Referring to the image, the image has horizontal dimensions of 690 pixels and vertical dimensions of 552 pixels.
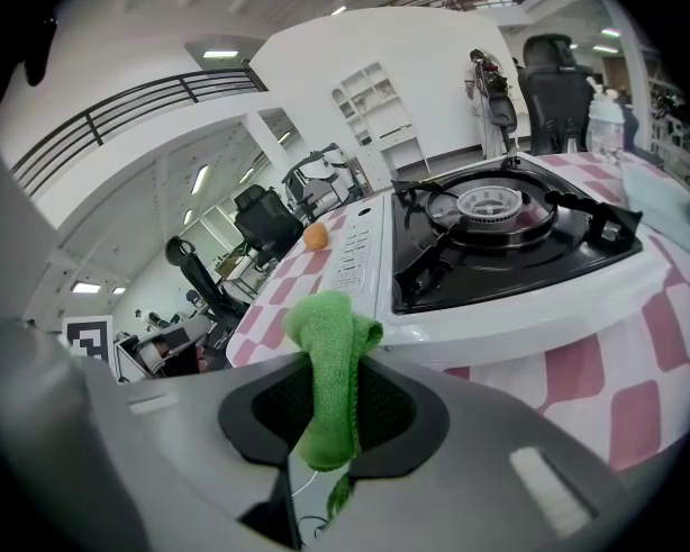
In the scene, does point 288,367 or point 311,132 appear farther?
point 311,132

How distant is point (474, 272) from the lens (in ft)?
0.335

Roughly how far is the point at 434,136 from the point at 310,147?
2.302m

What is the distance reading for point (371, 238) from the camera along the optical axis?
0.628 feet

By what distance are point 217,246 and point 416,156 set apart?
19.964 ft

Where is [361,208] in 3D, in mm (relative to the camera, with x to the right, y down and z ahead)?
(29, -116, 279)

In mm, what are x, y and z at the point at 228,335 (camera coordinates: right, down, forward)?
(-843, 442, 1054)

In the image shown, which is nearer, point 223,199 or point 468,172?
point 468,172

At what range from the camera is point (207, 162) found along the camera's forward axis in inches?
107.41

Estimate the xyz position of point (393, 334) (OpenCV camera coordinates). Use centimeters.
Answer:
(3.1, 3.8, 10.4)

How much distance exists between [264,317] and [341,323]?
13.19 inches

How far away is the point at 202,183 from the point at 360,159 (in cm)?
432.1

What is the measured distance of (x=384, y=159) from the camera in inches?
91.53

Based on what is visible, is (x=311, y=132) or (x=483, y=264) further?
(x=311, y=132)

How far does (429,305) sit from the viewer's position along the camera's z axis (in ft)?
0.344

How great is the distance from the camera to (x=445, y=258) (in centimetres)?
12.2

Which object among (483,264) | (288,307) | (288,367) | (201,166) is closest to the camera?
(288,367)

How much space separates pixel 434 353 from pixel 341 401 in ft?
0.212

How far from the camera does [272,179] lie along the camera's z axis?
5150 mm

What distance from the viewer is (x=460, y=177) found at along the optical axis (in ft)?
0.564

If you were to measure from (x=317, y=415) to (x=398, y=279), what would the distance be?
94 millimetres

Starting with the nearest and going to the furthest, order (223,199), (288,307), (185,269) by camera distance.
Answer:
(288,307) → (185,269) → (223,199)

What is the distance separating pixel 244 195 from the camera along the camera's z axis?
142.5cm
